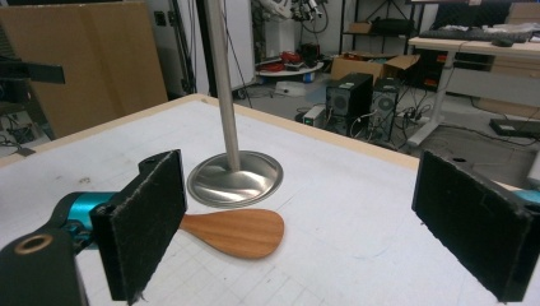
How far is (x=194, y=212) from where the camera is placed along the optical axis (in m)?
0.37

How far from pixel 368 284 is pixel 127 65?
6.710 feet

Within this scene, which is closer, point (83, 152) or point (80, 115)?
point (83, 152)

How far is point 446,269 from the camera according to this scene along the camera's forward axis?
27.2 cm

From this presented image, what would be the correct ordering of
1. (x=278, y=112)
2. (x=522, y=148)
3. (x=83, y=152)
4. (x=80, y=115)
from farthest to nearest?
(x=278, y=112) > (x=80, y=115) > (x=522, y=148) > (x=83, y=152)

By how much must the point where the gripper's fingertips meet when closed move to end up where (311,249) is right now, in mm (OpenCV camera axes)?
(37, 97, 191)

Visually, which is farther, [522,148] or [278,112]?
[278,112]

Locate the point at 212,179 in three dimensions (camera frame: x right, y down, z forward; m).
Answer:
(-0.087, 0.039, 0.420)

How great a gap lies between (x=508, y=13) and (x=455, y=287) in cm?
252.2

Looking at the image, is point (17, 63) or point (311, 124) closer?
point (17, 63)

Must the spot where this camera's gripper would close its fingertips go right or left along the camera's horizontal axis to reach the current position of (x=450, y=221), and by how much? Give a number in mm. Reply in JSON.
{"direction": "right", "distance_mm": 46}

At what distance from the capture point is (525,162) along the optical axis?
1457mm

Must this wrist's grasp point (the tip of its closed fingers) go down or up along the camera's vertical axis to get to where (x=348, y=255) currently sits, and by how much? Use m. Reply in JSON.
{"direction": "down", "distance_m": 0.100}

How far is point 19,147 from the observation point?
1829mm

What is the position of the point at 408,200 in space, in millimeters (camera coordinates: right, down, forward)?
(182, 62, 361)

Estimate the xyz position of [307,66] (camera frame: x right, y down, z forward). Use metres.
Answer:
(0.420, -0.949, 3.036)

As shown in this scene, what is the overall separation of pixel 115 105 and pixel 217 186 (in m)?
1.83

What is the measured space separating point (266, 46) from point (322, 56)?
0.69 metres

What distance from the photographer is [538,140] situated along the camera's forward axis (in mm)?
1605

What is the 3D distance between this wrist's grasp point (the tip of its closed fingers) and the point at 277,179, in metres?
0.30

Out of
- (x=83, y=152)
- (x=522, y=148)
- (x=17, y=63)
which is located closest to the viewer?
(x=17, y=63)

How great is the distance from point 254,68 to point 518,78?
2.11 meters

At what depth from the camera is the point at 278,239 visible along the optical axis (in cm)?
30.5

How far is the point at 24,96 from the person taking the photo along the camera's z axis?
28.1 centimetres

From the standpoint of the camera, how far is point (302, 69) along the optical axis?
9.755ft

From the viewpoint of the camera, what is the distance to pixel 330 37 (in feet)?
10.95
